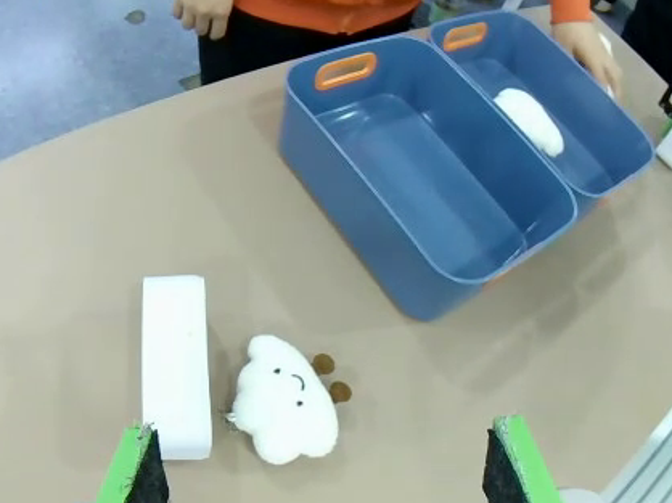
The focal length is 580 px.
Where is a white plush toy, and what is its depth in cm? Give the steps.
Location: (283, 405)
Endpoints: (246, 365), (324, 455)
Apparent span = sqrt((324 - 246)**2 + (455 - 365)**2) = 119 px
Actual span ~ 9.4 cm
Depth = focal length * actual span / apparent span = 580 * 9.4 / 119 = 45.8 cm
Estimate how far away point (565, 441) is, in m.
0.524
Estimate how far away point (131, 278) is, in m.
0.500
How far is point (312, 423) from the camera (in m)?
0.436
